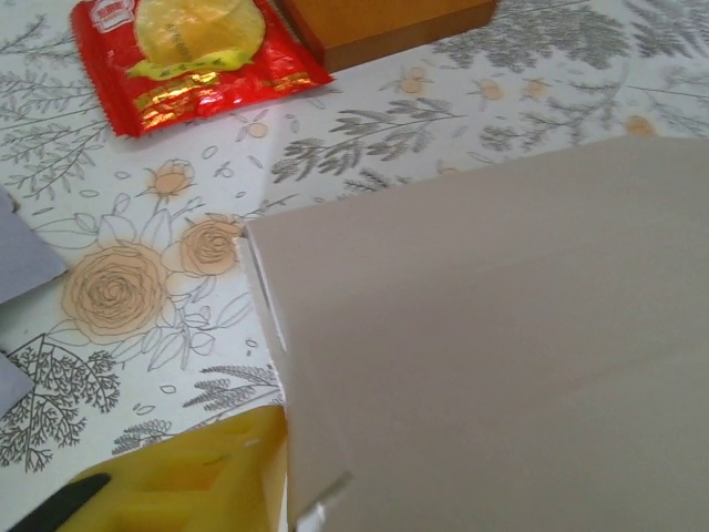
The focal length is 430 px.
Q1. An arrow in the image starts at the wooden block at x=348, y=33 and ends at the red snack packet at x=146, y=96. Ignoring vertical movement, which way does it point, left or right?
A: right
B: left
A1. B

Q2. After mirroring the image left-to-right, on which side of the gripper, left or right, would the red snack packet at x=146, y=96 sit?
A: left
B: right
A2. B

